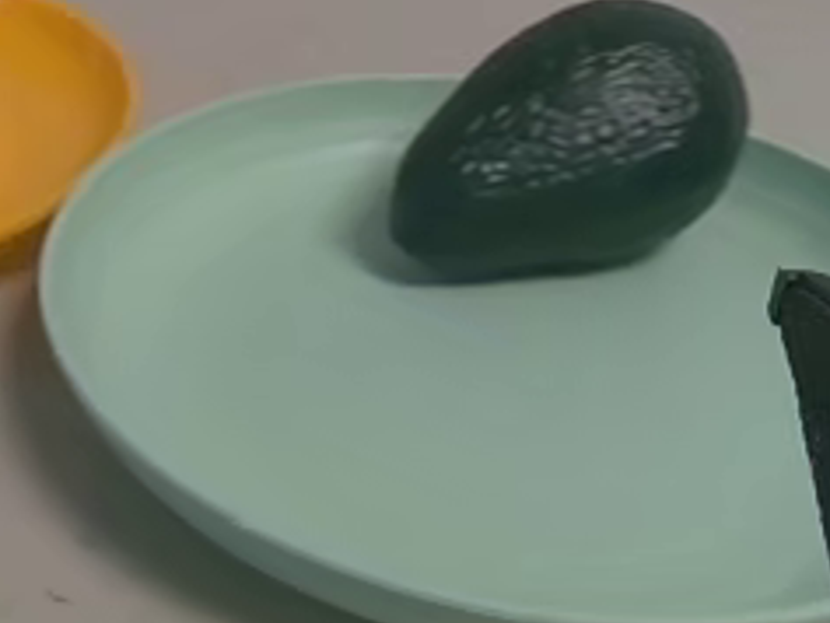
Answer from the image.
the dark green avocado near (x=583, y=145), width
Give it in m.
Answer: roughly 0.05 m
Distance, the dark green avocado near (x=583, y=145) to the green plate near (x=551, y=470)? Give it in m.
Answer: The distance is about 0.07 m.
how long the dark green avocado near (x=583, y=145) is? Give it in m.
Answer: Roughly 0.08 m.
